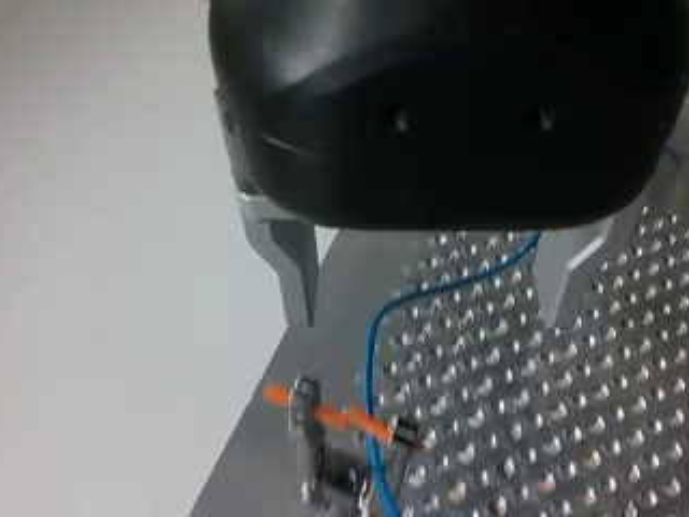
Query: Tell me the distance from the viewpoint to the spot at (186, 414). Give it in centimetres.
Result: about 33.3 cm
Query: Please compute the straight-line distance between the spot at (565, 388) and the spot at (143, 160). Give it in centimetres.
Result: about 30.6 cm
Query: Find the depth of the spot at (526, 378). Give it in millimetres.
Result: about 349 mm
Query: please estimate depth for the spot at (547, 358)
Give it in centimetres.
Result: about 35.9 cm
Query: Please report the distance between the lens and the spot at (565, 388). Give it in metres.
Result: about 0.345 m
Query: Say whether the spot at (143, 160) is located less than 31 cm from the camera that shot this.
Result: nope
